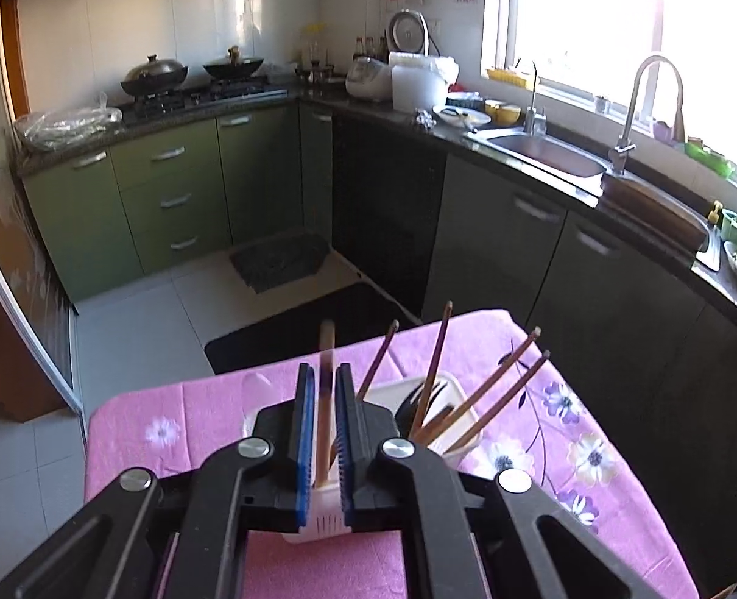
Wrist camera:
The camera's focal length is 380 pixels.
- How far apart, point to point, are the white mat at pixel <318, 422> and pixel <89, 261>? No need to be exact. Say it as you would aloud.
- not in view
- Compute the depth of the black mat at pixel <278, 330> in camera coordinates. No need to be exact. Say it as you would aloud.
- five feet
